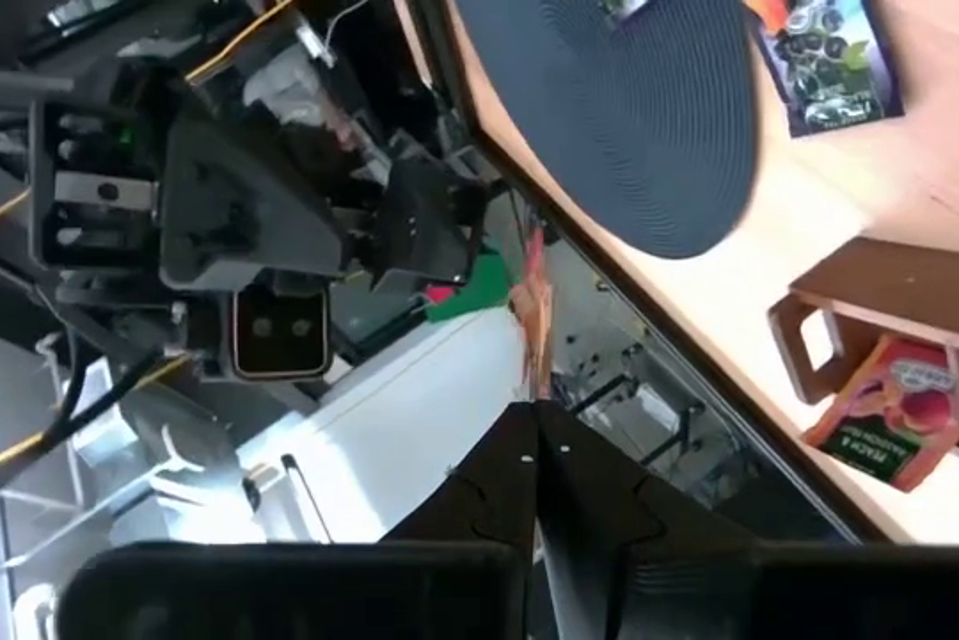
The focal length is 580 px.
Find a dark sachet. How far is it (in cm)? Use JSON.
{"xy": [821, 41], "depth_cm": 24.5}
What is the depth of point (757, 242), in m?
0.379
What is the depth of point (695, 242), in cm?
44.5
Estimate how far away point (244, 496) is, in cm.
369.2
